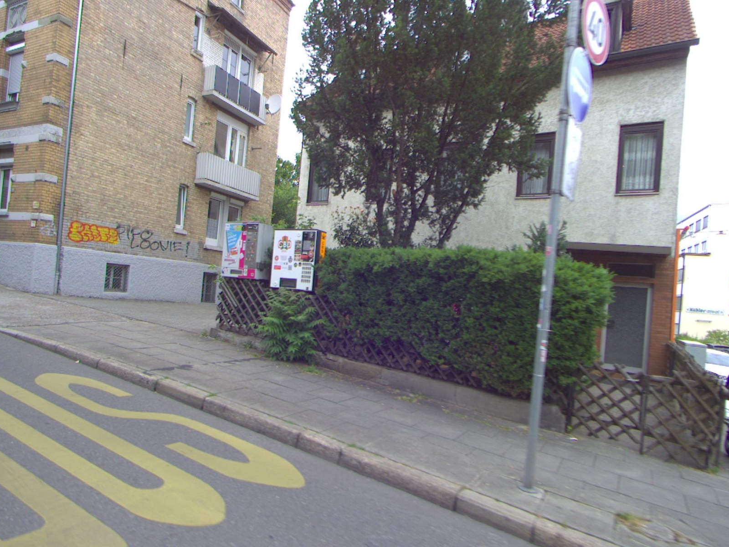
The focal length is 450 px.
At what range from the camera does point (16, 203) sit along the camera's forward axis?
1306cm

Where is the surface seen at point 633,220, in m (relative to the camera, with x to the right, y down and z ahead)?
(6.05, -1.14, 10.16)

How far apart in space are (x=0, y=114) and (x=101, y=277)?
18.2ft

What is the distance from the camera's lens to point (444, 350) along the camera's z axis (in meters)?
6.28

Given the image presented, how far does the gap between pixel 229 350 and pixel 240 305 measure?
1.03 m

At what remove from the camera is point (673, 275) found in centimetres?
970

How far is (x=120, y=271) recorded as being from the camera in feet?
49.0

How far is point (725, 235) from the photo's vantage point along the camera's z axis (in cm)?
5722

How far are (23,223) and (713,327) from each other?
230ft

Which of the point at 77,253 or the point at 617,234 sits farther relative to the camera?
the point at 77,253

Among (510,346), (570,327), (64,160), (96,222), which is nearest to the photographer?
(570,327)

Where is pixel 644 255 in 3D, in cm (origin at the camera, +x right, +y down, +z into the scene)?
(613, -36, 989)

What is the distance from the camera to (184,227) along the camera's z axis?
1704 cm

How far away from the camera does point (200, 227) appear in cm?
1766

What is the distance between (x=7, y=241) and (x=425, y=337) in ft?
43.7

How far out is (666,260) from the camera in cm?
976

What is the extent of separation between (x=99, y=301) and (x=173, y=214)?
4.45 metres

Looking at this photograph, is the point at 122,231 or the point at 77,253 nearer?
the point at 77,253

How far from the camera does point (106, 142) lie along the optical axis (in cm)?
1412

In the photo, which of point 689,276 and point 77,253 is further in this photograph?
point 689,276

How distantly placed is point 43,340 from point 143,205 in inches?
365

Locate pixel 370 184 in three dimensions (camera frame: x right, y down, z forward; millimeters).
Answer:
(135, -1881, 9991)

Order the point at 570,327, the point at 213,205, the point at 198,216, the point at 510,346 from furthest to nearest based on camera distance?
the point at 213,205, the point at 198,216, the point at 510,346, the point at 570,327
